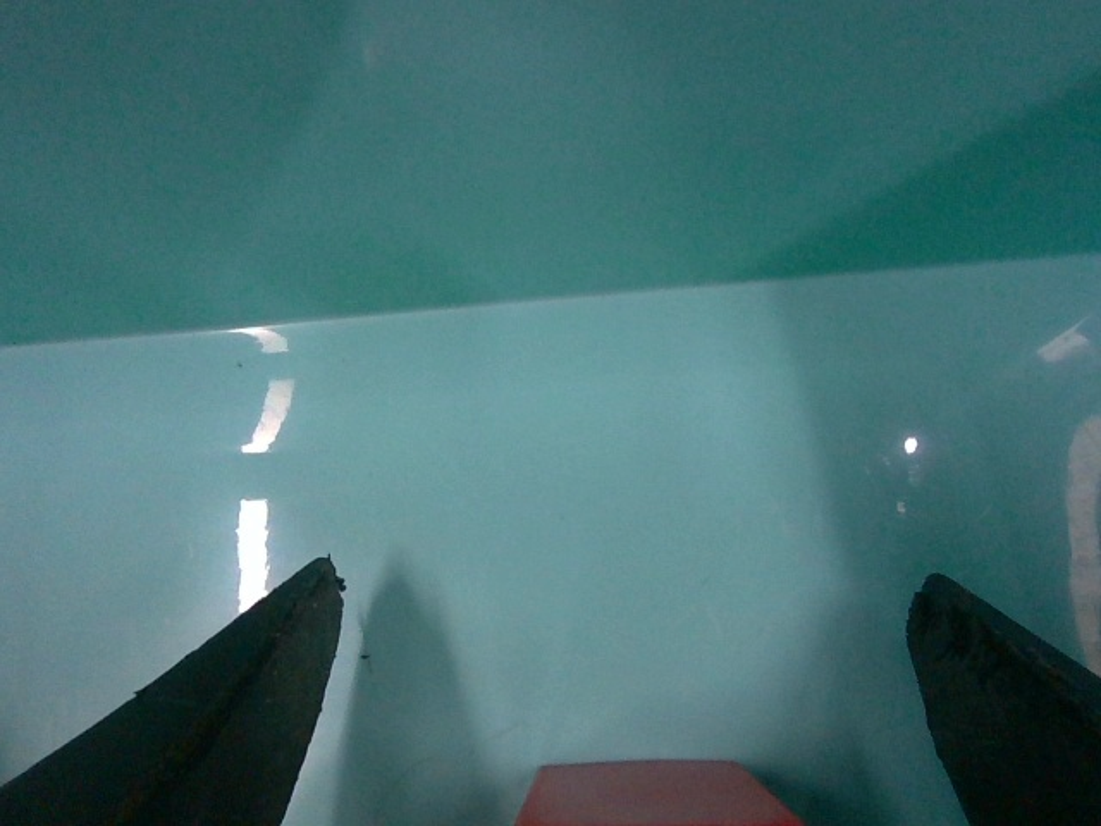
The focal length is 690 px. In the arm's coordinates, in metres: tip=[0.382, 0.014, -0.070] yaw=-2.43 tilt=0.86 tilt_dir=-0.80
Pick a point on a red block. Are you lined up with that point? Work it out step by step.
Red block: at (725, 783)
Where the gripper would land if lowered straight down: (620, 591)
Offset right in the image ≈ 0.015 m
Offset up in the image ≈ -0.026 m
Image right, in the arm's axes = (cos(yaw), sin(yaw)) = (cos(-2.43), sin(-2.43)) = (-0.757, -0.653)
Image up, in the arm's axes = (-sin(yaw), cos(yaw)) = (0.653, -0.757)
Move = offset right × image right + offset up × image up = 0.015 × (-0.757, -0.653) + (-0.026) × (0.653, -0.757) = (-0.028, 0.010) m
Goal = tip + move = (0.382, 0.014) + (-0.028, 0.010) = (0.354, 0.024) m
Distance to move = √((-0.028)² + 0.010²) = 0.030 m
Lined up (within 0.02 m)? 0.030 ≥ 0.02, so no
